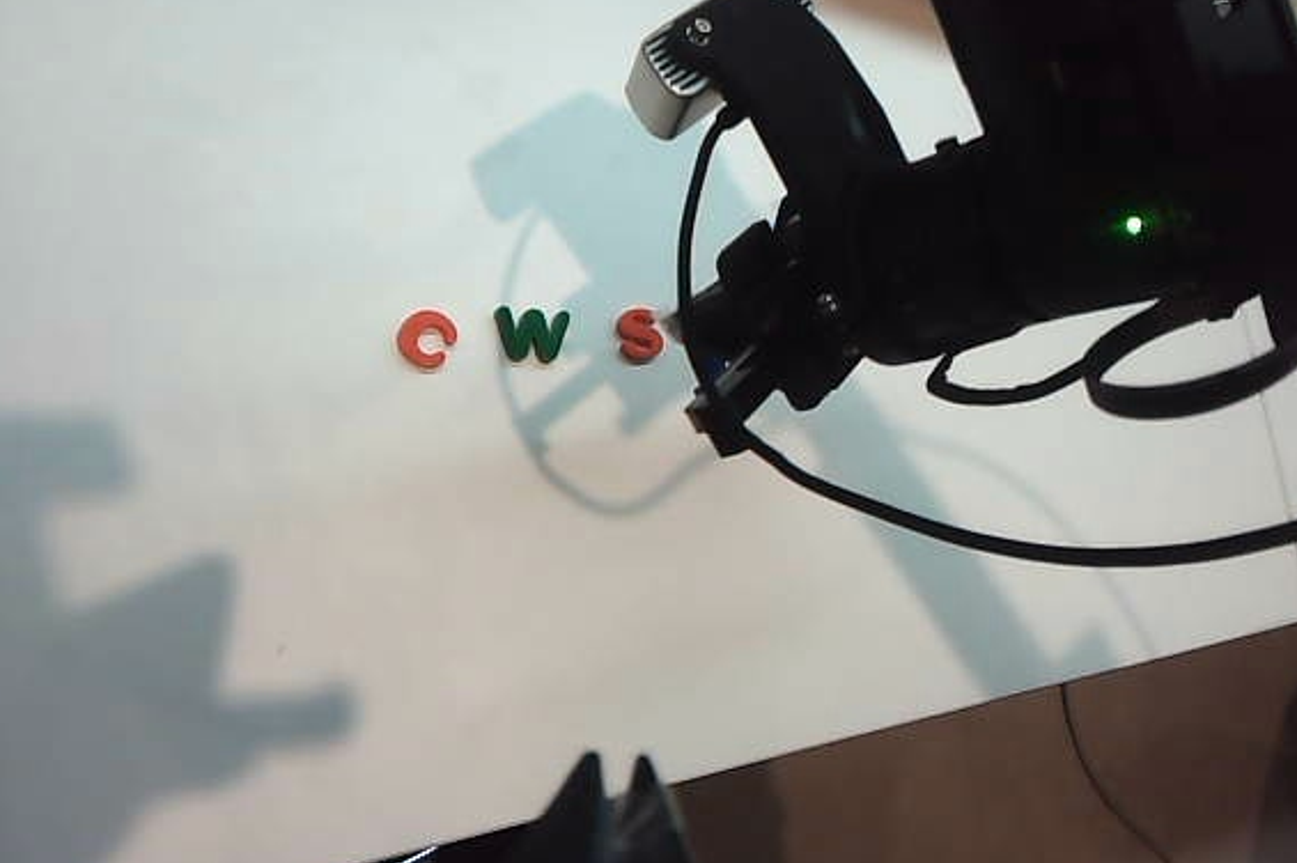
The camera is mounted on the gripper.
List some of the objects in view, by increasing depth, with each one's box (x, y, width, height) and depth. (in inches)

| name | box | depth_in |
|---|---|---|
| red letter c | [397, 310, 62, 62] | 17.3 |
| green letter w | [494, 305, 78, 58] | 18.0 |

